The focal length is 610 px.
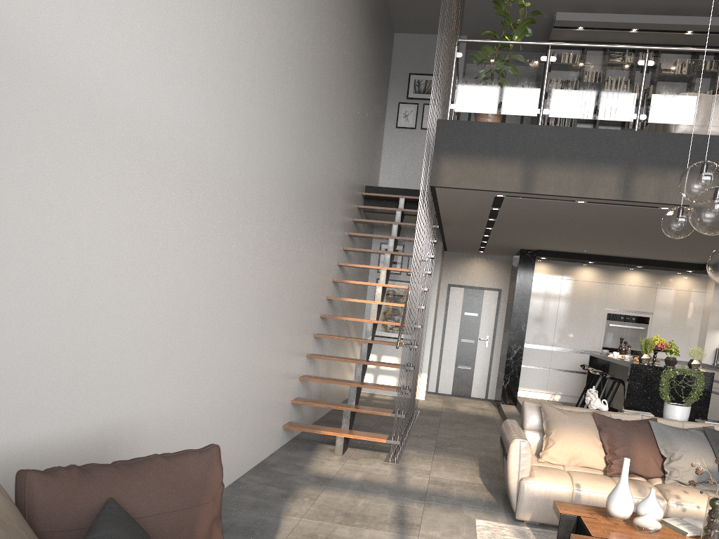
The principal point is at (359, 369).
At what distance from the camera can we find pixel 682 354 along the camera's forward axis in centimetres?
989

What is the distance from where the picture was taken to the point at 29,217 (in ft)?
7.41

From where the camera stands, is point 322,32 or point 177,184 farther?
point 322,32

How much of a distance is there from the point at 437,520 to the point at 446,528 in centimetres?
15

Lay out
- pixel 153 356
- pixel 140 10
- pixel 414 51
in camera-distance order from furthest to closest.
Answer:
1. pixel 414 51
2. pixel 153 356
3. pixel 140 10

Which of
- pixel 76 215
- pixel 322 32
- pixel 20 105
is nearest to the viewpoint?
pixel 20 105

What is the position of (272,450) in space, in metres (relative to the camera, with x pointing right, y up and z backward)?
(-0.83, -0.77, -5.86)

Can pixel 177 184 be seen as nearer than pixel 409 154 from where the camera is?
Yes

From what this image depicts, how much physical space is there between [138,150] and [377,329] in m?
7.70

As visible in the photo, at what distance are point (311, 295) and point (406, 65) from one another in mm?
5564

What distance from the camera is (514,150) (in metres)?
5.54

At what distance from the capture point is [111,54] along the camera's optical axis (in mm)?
2628

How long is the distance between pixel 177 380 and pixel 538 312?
7755mm

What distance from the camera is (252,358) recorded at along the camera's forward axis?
4.94 meters

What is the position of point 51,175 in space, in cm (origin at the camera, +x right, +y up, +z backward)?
(-118, 74, -235)

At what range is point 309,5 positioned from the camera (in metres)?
5.31

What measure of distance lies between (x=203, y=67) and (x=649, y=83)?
13.1 feet

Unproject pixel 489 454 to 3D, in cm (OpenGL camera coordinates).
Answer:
(144, -94, -681)

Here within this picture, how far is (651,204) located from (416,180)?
5.27 meters

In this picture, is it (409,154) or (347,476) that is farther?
(409,154)

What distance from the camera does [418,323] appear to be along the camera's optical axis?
23.3ft

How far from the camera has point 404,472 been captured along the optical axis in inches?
223

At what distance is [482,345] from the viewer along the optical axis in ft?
37.5
